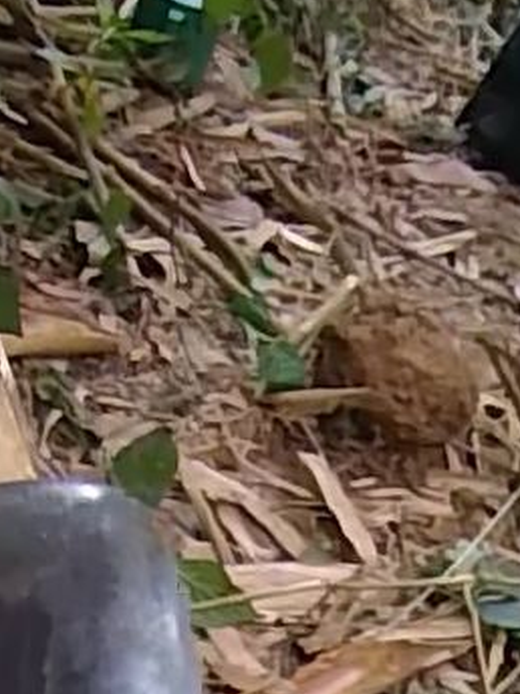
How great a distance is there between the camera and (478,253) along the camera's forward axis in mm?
1640

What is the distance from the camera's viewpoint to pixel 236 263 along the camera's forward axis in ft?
4.151

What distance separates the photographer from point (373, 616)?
35.11 inches

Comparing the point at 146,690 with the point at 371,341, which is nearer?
the point at 146,690

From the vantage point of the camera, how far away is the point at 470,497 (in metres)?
1.064

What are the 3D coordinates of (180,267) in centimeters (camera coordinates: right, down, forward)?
(-8.6, -8.6, 122.9)

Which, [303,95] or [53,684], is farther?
[303,95]

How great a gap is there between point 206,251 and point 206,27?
1.557 ft

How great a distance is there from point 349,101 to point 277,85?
59.8cm

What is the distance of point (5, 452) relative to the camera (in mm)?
877

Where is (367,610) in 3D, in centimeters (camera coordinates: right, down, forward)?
(8.4, 20.6, 89.1)

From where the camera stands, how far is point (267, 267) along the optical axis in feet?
4.349

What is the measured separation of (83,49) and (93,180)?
10.76 inches

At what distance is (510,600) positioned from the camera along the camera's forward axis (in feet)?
3.077

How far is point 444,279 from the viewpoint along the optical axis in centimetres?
151.5

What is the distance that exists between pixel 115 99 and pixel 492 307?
0.555 m

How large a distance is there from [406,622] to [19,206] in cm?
60.9

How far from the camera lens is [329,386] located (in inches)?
42.50

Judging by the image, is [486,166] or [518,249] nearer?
[518,249]

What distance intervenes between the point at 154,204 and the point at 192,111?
14.92 inches

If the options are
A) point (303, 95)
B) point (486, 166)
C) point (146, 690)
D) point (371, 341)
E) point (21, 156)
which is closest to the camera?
point (146, 690)

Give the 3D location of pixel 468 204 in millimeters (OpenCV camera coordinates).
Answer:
(345, -236, 1954)

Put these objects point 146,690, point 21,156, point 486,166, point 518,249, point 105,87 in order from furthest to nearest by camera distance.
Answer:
point 486,166, point 518,249, point 105,87, point 21,156, point 146,690
